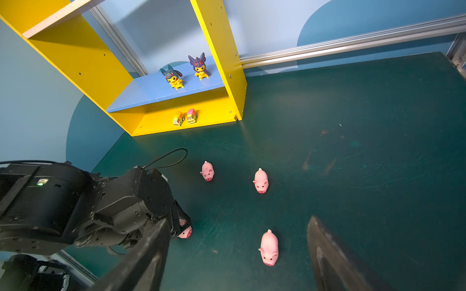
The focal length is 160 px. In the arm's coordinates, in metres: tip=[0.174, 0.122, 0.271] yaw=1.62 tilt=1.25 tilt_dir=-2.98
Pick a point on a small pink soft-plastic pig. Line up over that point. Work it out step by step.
Small pink soft-plastic pig: pixel (269, 243)
Going straight down, the gripper lands at: (284, 279)
Error right in the image ≈ -0.015 m
Error up in the image ≈ 0.046 m
Image right, in the arm's axes = (cos(yaw), sin(yaw)) = (cos(1.62), sin(1.62)) = (-0.049, 0.999)
Image up, in the arm's axes = (-sin(yaw), cos(yaw)) = (-0.999, -0.049)
Move = error right * image right + error up * image up = -0.015 * (-0.049, 0.999) + 0.046 * (-0.999, -0.049) = (-0.045, -0.017) m
Goal = tip + move = (0.174, 0.122) + (-0.045, -0.017) = (0.129, 0.105) m
Length of the move = sqrt((-0.045)^2 + (-0.017)^2) = 0.048 m
Lined up before moving (within 0.02 m)? 0.048 >= 0.02, so no
